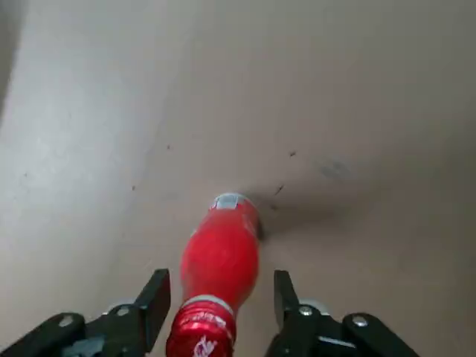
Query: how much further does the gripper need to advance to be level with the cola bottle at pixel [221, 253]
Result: 0.4 in
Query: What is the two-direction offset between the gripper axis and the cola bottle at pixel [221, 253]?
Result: 0.1 in to the left / 0.5 in up
